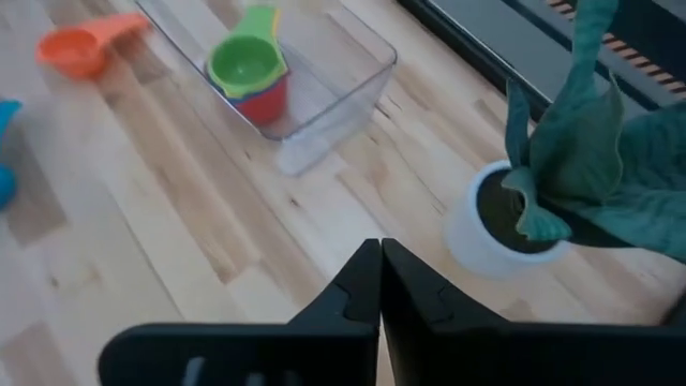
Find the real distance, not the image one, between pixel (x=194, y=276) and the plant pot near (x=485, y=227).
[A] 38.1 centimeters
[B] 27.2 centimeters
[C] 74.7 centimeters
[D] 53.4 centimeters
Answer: B
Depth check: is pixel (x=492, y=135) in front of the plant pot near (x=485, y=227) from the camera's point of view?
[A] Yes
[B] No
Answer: B
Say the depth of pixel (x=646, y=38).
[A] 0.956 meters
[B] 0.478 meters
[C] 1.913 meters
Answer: C
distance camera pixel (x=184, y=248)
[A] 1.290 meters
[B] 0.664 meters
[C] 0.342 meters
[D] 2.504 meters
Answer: C
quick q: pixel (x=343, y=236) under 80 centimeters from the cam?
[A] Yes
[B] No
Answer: A
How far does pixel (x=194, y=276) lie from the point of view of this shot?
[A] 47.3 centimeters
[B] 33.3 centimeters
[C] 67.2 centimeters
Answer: B
